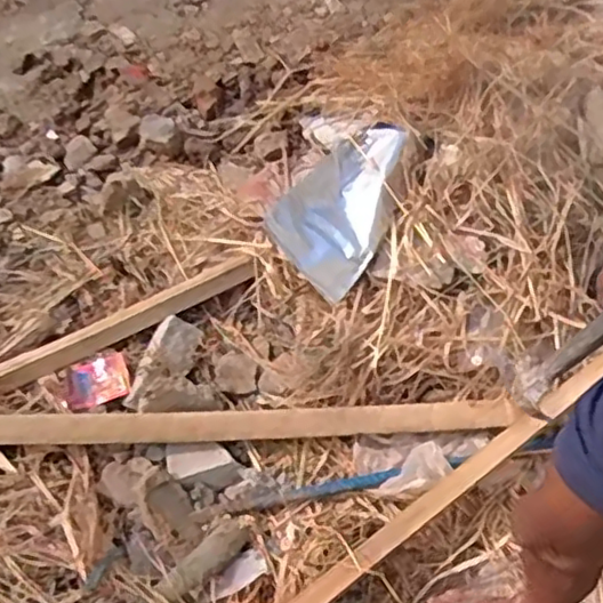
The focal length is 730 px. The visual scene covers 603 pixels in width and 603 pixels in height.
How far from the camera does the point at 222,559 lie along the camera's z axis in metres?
1.22

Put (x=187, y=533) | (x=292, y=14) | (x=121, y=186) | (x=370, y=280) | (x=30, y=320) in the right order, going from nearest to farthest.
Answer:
(x=187, y=533), (x=370, y=280), (x=30, y=320), (x=121, y=186), (x=292, y=14)

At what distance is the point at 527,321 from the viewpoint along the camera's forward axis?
4.651 feet

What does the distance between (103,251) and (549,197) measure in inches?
40.16

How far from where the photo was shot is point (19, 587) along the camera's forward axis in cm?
112.6

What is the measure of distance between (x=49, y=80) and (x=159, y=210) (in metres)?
0.59

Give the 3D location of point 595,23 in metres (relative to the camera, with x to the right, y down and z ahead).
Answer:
(0.788, -0.741, 1.980)

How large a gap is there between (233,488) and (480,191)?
0.78 meters

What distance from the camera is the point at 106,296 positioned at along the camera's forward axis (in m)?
1.65

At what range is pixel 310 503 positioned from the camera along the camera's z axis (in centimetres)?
132.4

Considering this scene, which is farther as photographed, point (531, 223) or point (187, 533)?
point (531, 223)

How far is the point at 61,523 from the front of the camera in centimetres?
117.1

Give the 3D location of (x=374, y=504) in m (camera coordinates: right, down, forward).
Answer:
(0.133, 0.370, 1.316)

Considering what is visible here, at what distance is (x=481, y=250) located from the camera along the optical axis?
147.0 cm

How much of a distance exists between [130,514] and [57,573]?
0.591ft

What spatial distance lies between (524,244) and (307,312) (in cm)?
46.0

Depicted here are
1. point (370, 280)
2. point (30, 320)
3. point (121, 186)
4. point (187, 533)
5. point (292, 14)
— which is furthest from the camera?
point (292, 14)

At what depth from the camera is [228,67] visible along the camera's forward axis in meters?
2.11

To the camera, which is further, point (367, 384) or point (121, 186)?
point (121, 186)

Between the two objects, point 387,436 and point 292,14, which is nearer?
point 387,436

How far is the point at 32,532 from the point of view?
1.18 m

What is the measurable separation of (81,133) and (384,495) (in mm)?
1238

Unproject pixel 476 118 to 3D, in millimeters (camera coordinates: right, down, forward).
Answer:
(395, -409, 1658)
